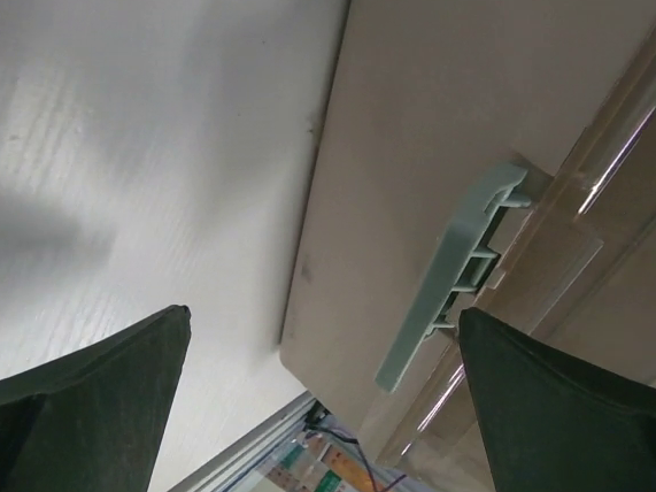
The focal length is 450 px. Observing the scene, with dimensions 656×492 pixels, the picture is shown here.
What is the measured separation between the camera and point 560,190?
0.161 meters

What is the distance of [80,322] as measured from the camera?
0.515ft

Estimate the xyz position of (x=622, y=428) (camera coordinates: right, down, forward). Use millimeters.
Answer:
(44, 27, 64)

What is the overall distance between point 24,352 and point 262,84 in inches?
4.86

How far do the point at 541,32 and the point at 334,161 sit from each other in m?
0.111

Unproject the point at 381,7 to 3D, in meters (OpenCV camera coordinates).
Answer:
(0.021, -0.095, 0.178)

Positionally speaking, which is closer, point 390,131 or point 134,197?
point 134,197

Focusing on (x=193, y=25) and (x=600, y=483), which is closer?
(x=600, y=483)

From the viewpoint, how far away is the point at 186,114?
14.7cm

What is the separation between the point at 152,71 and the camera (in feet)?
0.421

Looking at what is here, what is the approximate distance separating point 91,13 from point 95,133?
0.102 feet

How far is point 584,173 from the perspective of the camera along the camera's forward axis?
155 millimetres

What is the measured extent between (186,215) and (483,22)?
129 millimetres

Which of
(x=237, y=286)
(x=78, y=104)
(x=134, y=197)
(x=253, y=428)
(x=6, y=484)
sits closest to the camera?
(x=6, y=484)

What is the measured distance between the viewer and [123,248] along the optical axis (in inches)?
6.13

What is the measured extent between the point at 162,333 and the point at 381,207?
12.6 cm

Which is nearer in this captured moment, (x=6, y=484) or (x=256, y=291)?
(x=6, y=484)

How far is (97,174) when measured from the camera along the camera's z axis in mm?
131

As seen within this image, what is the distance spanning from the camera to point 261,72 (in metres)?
0.166

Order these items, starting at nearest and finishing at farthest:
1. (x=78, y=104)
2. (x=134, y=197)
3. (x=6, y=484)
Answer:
1. (x=6, y=484)
2. (x=78, y=104)
3. (x=134, y=197)

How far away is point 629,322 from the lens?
7.56 inches

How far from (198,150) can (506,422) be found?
0.426 ft

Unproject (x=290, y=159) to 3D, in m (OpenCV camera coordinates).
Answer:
(-0.018, -0.041, 0.215)
